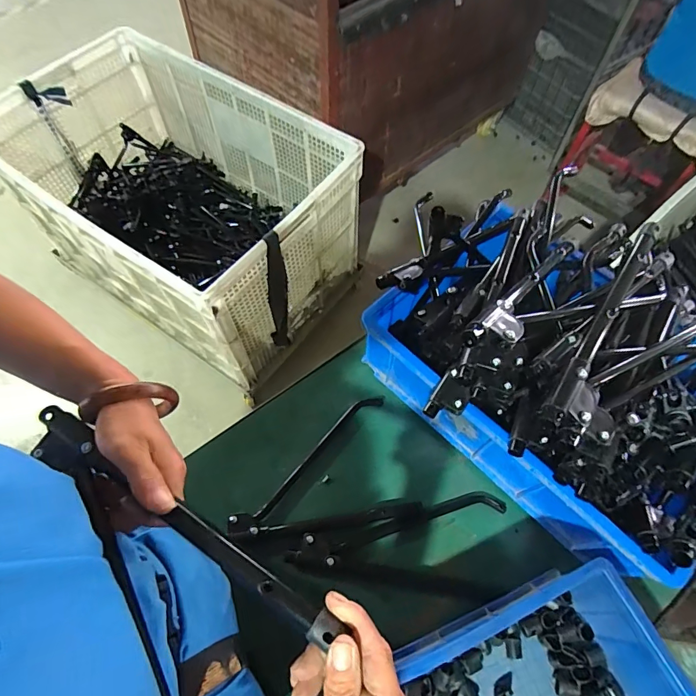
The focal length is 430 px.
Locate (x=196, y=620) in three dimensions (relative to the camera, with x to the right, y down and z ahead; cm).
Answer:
(-13.9, 25.1, 36.8)

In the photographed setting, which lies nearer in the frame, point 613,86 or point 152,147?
point 613,86

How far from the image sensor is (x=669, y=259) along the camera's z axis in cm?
60.1

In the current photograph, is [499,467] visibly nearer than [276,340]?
Yes

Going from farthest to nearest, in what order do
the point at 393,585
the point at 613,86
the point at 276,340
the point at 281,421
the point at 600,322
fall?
1. the point at 613,86
2. the point at 276,340
3. the point at 281,421
4. the point at 393,585
5. the point at 600,322

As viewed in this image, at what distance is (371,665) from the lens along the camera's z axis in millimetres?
245

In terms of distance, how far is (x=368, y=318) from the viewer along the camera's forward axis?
2.134 feet

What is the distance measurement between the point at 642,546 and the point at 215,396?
1.422 m

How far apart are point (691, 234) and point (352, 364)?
1681 mm

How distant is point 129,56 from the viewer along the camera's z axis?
1.665 m

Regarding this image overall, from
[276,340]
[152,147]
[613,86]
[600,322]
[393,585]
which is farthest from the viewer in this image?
[152,147]

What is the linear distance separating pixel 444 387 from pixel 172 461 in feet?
1.176

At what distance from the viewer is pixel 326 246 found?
142.6cm

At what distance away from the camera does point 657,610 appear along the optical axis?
0.585 m

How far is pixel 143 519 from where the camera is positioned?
0.325 metres

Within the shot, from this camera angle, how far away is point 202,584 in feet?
1.299

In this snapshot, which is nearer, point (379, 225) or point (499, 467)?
point (499, 467)

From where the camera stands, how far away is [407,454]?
69.2 cm

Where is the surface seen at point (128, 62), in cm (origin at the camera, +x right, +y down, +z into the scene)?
(-81.3, -103.9, 168.1)

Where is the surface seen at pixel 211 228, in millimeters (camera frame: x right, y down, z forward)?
(-537, -455, 1727)

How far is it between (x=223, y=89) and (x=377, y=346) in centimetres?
129.8

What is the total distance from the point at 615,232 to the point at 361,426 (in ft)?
1.622

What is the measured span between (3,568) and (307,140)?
1433 millimetres
